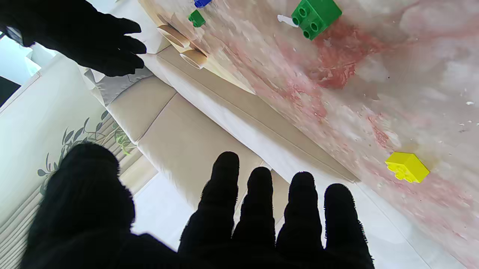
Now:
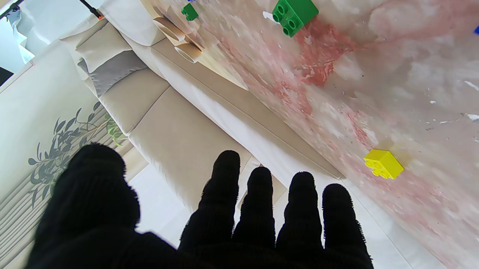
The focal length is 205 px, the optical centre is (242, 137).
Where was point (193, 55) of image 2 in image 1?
[198, 61]
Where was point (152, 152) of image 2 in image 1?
[161, 160]
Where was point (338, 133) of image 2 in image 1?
[356, 136]
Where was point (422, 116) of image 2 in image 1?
[455, 117]
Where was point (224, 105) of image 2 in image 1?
[232, 110]
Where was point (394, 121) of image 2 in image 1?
[422, 123]
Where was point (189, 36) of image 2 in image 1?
[194, 42]
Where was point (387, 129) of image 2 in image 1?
[413, 131]
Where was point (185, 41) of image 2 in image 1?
[190, 47]
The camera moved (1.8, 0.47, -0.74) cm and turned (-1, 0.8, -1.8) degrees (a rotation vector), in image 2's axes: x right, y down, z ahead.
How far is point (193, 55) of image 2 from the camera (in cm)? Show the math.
Same point in image 1: (198, 61)
Lens distortion: small
Corrected for the turn = (198, 61) rotated by (1, -0.8, 1.8) degrees = (197, 55)
Parallax in x = 197 - 193 = 4 px, too small to triangulate
Estimated depth ≈ 66.9 cm
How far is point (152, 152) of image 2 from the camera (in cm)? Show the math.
Same point in image 1: (161, 160)
Lens distortion: small
Corrected for the turn = (161, 160) rotated by (1, -0.8, 1.8) degrees = (157, 154)
Parallax in x = 157 - 152 = 5 px, too small to triangulate
Estimated depth ≈ 63.7 cm
